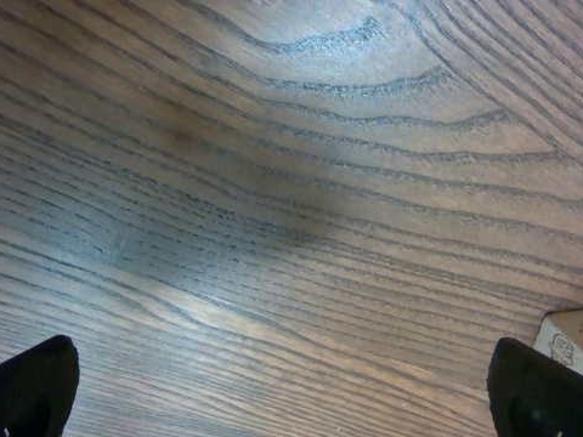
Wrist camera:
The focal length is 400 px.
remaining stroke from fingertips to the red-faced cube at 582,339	2.7 in.
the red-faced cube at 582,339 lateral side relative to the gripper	Right.
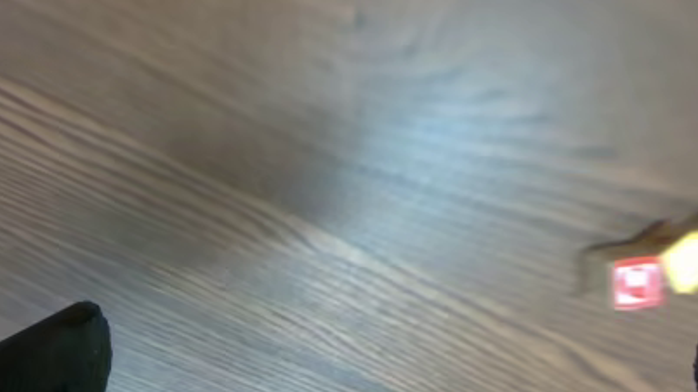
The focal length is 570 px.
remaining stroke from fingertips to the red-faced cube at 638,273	7.3 in.
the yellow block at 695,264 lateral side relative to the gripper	Right.
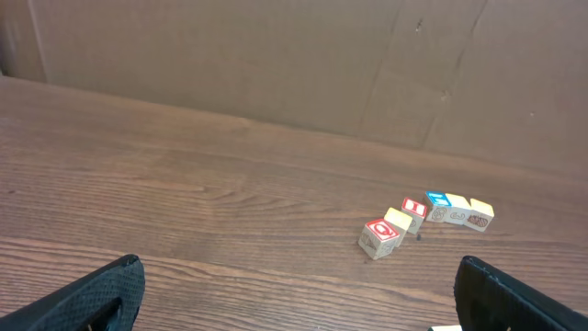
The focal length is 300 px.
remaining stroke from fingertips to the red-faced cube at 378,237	7.3 in.
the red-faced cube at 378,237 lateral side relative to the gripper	Right.
